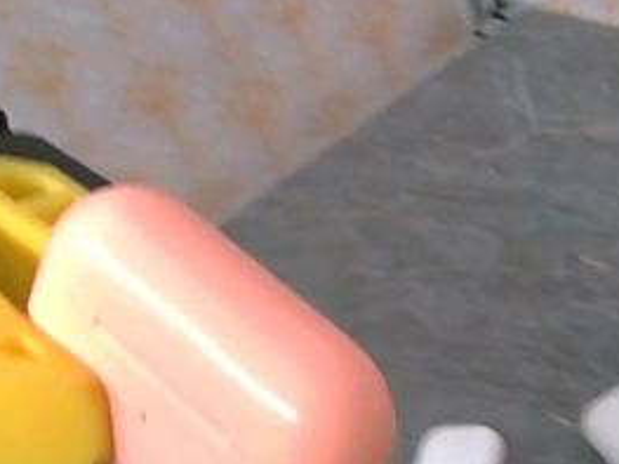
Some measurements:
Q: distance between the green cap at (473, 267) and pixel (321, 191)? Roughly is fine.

The camera can't see the green cap from here.

case visible? True or false?

True

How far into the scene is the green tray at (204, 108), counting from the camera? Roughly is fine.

There isn't a green tray in this view.

